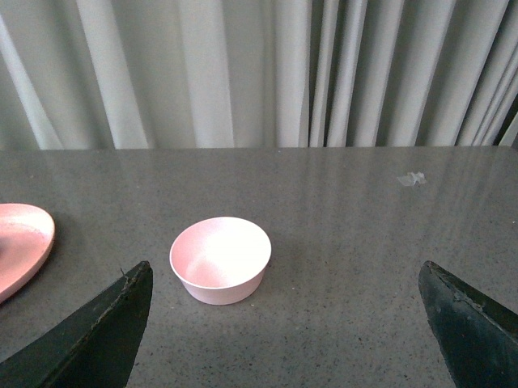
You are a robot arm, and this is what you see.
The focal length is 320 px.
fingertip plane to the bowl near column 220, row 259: 0.247 meters
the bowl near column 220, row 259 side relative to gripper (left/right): Left
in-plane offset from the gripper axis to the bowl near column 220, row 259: Left: 0.059 meters, down: 0.210 meters
